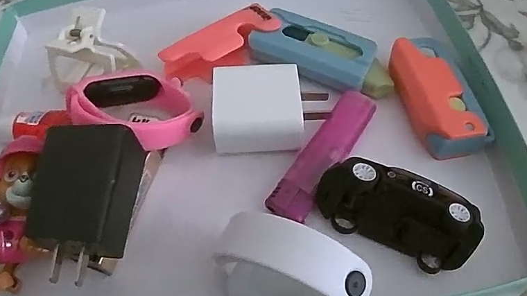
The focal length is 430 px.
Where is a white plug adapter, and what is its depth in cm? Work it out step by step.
Location: (255, 109)
Edges: (211, 111), (302, 106)
Apparent size = sqrt((302 - 211)^2 + (111 - 106)^2) = 91 px
Physical size ≈ 4.2 cm
Distance from the camera = focal length * physical size / apparent size = 430 * 4.2 / 91 = 19.8 cm
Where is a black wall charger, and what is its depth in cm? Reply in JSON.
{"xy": [85, 199], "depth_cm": 16.4}
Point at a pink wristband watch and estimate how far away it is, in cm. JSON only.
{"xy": [130, 105], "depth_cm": 23.4}
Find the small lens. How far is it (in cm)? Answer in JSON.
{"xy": [355, 284], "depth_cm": 14.2}
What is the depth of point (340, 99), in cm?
21.3
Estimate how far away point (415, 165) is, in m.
0.199
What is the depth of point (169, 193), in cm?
21.0
